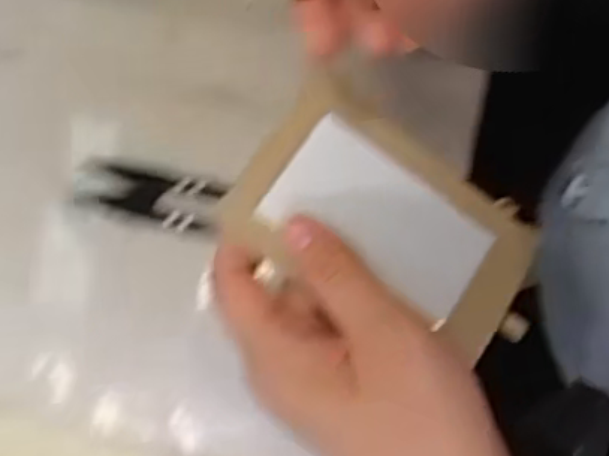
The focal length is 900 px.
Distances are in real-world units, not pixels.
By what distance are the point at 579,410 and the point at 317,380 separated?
0.102m

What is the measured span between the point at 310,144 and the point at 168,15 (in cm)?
14.7

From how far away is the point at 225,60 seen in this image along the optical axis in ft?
1.435

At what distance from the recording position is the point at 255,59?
17.20 inches

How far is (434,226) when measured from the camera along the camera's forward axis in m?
0.339

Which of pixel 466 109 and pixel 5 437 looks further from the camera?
pixel 466 109

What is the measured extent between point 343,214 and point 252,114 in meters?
0.115

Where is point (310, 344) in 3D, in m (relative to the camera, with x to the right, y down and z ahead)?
(0.002, 0.038, 0.294)

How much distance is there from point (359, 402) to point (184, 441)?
0.453ft

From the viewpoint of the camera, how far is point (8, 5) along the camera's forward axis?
1.418 feet

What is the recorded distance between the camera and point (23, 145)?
425mm

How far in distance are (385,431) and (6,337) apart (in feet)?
0.647

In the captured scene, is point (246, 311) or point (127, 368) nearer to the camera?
point (246, 311)

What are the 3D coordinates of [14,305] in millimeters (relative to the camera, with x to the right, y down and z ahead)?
(-126, 34, 404)

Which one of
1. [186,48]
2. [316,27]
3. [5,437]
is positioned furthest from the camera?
[186,48]

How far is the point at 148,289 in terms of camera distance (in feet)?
1.330

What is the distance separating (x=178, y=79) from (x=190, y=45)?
0.018 m

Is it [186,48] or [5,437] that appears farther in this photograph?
[186,48]

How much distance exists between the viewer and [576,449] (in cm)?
31.1

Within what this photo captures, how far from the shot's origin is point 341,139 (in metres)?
0.334

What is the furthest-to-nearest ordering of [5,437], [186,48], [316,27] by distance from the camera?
[186,48] > [5,437] > [316,27]

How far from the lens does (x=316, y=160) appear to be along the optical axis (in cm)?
33.1

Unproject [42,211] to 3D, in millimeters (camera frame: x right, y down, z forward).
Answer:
(-117, -7, 415)
